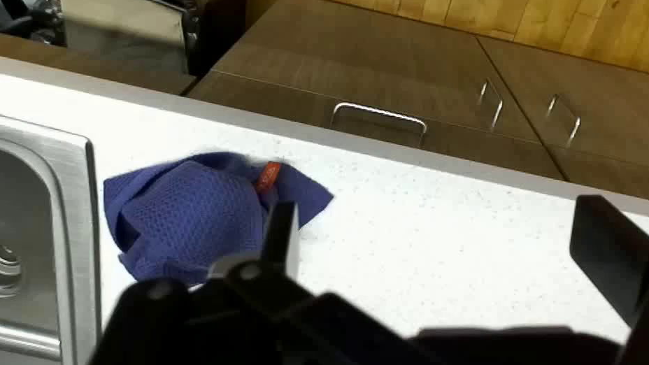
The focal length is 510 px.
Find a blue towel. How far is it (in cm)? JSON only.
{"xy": [187, 215], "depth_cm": 40.0}
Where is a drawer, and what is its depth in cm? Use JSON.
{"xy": [294, 100], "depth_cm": 57.8}
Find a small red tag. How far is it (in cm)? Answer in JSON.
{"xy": [268, 177], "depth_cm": 44.4}
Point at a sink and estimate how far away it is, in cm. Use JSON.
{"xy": [80, 228], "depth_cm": 49.7}
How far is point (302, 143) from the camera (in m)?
0.443
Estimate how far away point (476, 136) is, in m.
0.602
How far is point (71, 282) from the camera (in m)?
0.530
